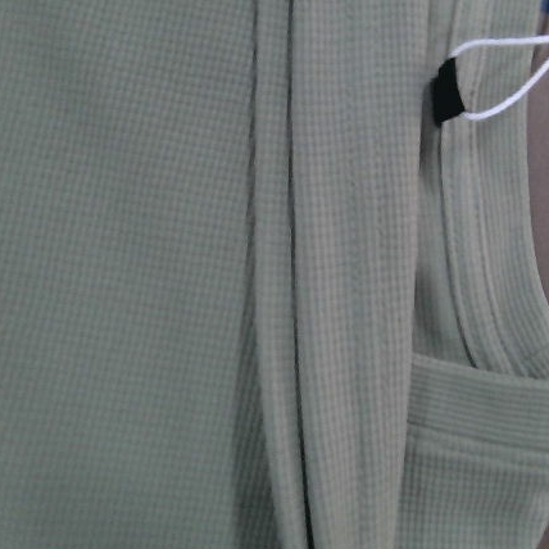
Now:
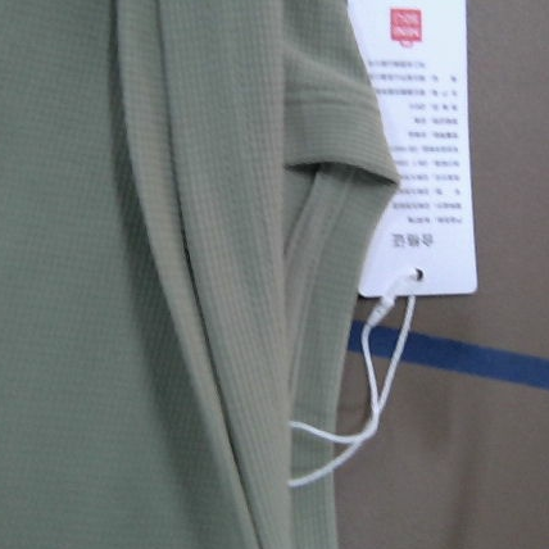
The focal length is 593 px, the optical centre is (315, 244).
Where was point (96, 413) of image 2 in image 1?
[281, 44]
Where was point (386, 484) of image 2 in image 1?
out of view
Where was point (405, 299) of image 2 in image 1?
out of view
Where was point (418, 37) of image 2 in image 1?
out of view
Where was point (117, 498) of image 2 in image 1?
[304, 136]
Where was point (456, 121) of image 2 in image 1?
out of view
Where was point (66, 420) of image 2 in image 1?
[248, 49]
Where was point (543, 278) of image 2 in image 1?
out of view
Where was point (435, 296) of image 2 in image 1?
out of view
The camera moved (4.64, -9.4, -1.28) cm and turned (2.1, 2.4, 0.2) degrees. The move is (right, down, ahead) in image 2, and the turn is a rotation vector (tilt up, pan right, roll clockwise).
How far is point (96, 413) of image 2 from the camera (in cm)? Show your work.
Same point in image 1: (281, 44)
Lens distortion: small
Without the rotation = (281, 44) rotated by (-2.1, -2.4, -0.2) degrees = (256, 67)
Disparity in y = 67 - 413 = -346 px
Pixels from centre = 67 - 244 = -177 px
Depth = (focal length · move down - pixels from centre · move ahead) / disparity = (593 · (-9.4) - (-177) · (-1.28)) / (-346) = (-5574.2 - 226.56) / (-346) = -5800.76 / (-346) = 16.8 cm
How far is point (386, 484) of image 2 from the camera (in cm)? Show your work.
Same point in image 1: out of view, so can't triangulate
Depth ≈ 18.5 cm
